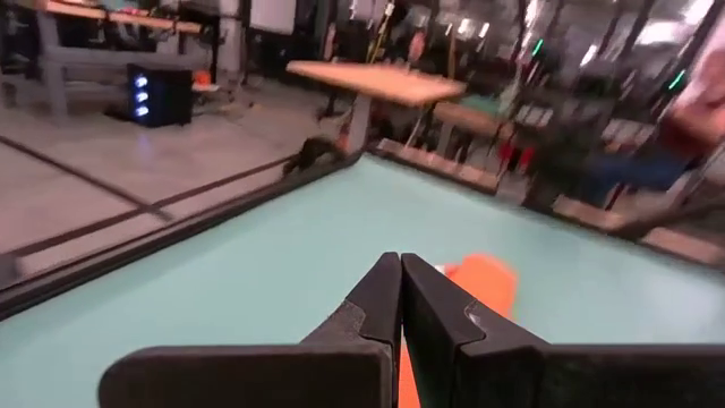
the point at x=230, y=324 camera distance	27 cm
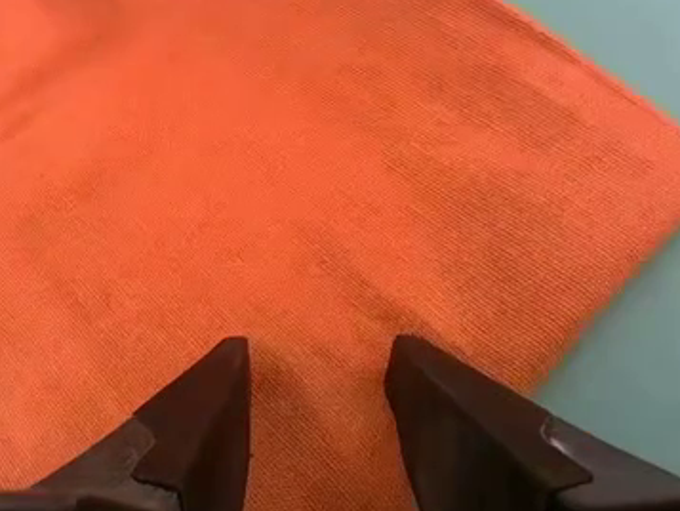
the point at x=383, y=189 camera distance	13 cm
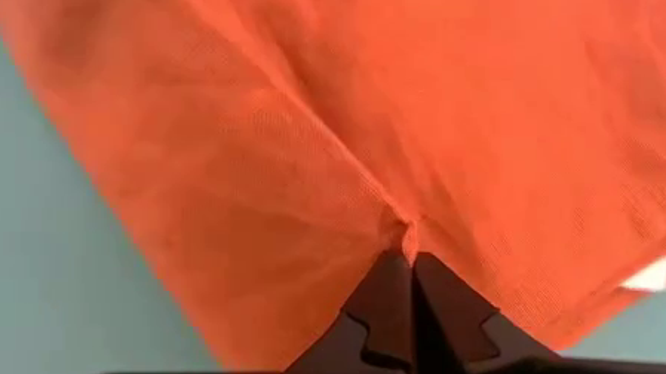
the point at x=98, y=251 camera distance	12 cm
